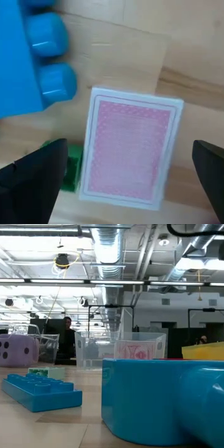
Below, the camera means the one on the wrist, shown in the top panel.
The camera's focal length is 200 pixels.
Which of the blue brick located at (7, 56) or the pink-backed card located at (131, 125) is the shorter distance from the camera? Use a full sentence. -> Measured from the camera, the closer of the blue brick located at (7, 56) and the pink-backed card located at (131, 125) is the blue brick.
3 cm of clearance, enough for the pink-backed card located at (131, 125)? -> no
